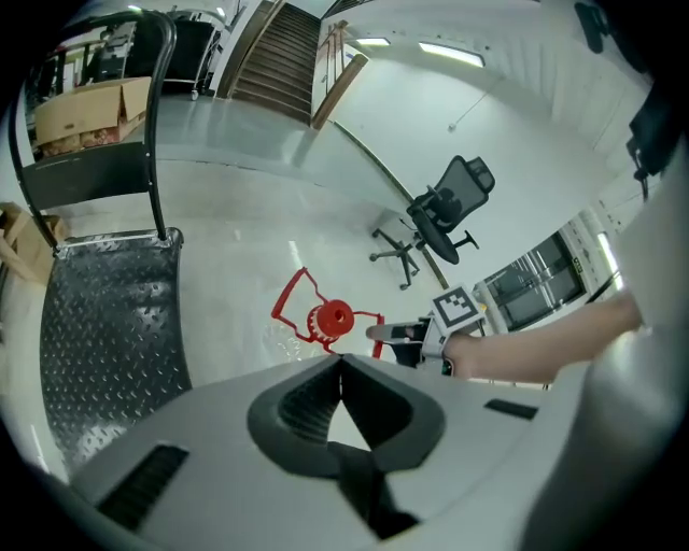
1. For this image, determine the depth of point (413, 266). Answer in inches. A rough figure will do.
62 in
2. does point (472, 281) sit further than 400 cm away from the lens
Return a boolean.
false
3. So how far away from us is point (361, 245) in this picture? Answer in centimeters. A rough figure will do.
137 cm
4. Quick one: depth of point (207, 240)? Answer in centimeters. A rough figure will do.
67 cm
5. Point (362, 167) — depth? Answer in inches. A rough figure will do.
73 in
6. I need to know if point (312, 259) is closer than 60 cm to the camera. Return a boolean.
false
